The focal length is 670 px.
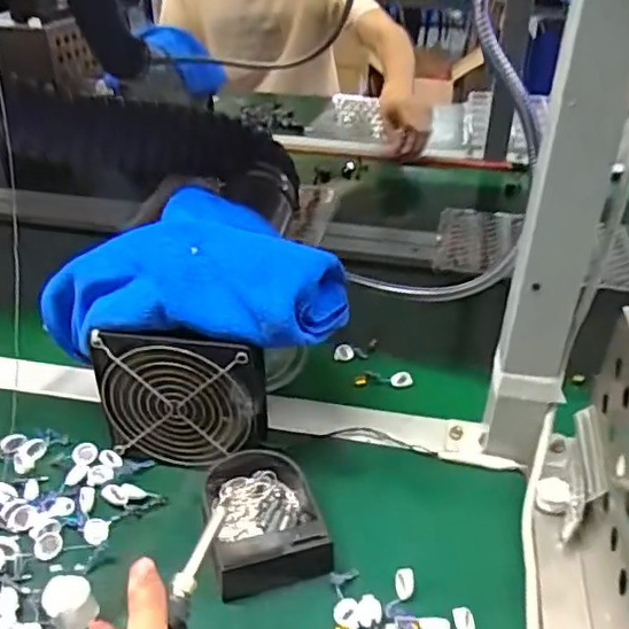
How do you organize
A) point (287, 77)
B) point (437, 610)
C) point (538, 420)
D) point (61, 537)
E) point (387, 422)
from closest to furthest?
point (437, 610) → point (61, 537) → point (538, 420) → point (387, 422) → point (287, 77)

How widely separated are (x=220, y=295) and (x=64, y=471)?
0.627ft

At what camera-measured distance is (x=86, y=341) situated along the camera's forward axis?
0.48 m

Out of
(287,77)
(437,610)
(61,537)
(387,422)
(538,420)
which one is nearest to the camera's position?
(437,610)

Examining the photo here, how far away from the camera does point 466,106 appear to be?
1444 mm

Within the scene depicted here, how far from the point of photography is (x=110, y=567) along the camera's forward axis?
17.95 inches

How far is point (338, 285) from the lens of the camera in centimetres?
49.4

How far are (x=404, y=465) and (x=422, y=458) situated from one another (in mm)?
17

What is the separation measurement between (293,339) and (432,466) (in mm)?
165

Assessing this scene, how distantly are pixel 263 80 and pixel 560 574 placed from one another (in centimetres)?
102.9

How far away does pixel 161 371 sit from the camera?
487 millimetres

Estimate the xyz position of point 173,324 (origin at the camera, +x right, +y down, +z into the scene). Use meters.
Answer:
(-0.096, 0.007, 0.461)

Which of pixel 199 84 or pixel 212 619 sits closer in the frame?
pixel 212 619

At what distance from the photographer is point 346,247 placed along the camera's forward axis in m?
0.87

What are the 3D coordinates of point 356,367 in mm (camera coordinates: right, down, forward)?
(42, 53, 670)

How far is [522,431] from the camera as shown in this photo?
523 millimetres

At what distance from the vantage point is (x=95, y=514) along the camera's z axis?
0.48 metres

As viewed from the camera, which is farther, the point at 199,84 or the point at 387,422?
the point at 199,84

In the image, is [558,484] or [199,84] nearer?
[558,484]

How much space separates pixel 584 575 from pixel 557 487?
0.212 ft

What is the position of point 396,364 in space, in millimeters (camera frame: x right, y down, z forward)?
(81, 49, 657)

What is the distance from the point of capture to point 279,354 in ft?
2.00

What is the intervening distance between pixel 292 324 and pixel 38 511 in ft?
0.74
